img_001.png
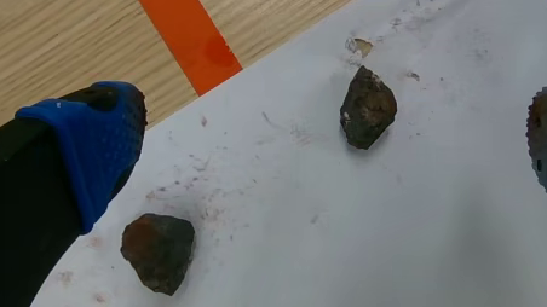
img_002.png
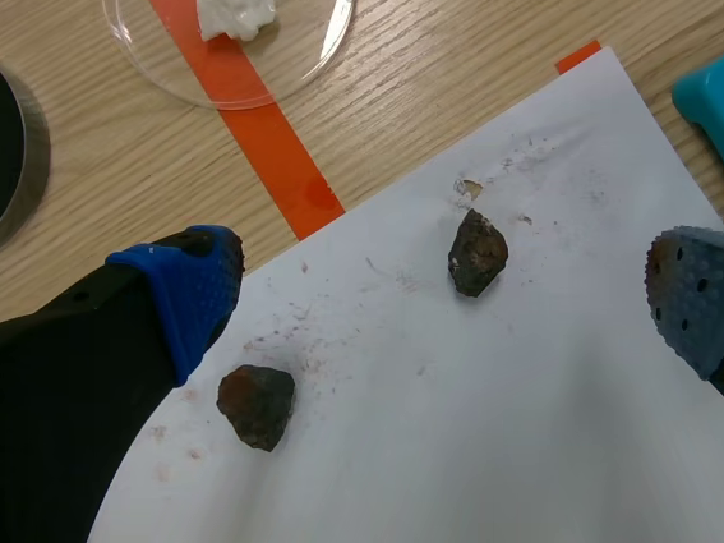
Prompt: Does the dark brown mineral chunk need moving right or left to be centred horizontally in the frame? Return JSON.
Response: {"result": "left"}

